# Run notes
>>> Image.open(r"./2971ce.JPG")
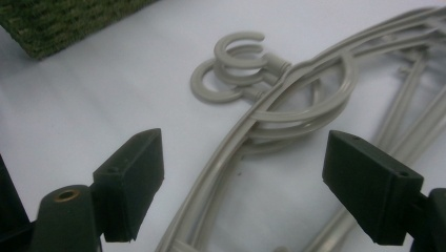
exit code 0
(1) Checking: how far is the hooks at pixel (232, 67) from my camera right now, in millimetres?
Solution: about 227 mm
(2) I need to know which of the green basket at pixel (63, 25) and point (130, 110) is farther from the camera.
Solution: the green basket at pixel (63, 25)
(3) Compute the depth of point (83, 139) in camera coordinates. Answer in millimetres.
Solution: about 210 mm
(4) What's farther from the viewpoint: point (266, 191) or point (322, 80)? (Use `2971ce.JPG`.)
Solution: point (322, 80)
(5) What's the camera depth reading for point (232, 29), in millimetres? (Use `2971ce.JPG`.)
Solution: about 285 mm
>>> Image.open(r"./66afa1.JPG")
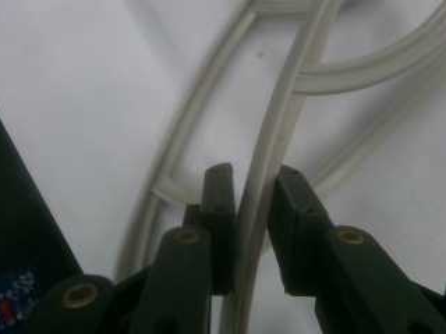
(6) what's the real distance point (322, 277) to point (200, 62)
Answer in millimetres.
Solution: about 125 mm
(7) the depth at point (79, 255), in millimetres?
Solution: about 156 mm
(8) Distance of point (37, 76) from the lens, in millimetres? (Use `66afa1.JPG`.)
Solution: about 164 mm
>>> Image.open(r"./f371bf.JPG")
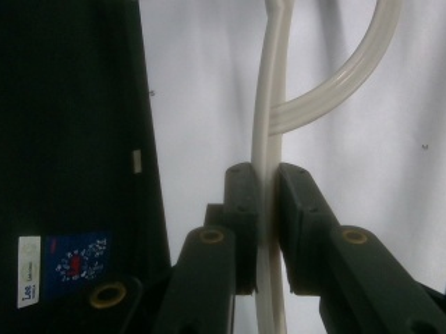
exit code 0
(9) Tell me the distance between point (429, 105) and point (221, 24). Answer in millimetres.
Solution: about 115 mm
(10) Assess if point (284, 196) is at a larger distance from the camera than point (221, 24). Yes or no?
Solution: no
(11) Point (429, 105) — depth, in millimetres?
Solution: about 144 mm
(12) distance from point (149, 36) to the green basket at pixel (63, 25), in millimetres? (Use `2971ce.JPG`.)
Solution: about 98 mm
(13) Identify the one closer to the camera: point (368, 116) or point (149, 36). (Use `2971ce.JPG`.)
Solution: point (368, 116)
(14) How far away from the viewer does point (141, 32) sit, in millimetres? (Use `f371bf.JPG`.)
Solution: about 173 mm
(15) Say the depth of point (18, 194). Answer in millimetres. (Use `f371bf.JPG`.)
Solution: about 198 mm
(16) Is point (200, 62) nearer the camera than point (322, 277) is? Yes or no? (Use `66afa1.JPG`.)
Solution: no
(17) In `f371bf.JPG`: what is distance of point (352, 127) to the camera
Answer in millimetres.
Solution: about 150 mm
